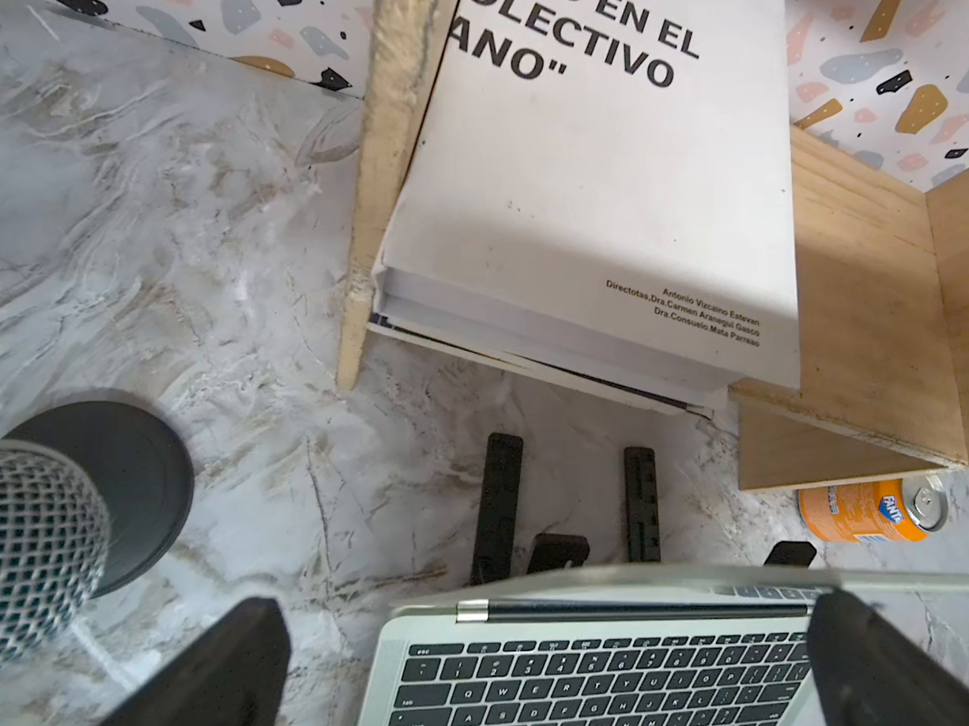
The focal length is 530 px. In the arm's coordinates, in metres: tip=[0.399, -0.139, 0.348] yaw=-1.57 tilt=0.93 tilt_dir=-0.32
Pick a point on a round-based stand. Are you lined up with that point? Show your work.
Round-based stand: at (116, 441)
Going straight down, the gripper lands at: (372, 578)
Offset right in the picture ≈ -0.166 m
Offset up in the picture ≈ 0.077 m
Picture right, in the arm's axes = (cos(yaw), sin(yaw)) = (cos(-1.57), sin(-1.57)) = (0.001, -1.000)
Picture up, in the arm's axes = (-sin(yaw), cos(yaw)) = (1.000, 0.001)
Move = offset right × picture right + offset up × picture up = -0.166 × (0.001, -1.000) + 0.077 × (1.000, 0.001) = (0.077, 0.166) m
Target = tip + move = (0.399, -0.139) + (0.077, 0.166) = (0.476, 0.027) m
Distance to move = √(0.077² + 0.166²) = 0.183 m
Lined up (within 0.02 m)? 0.183 ≥ 0.02, so no
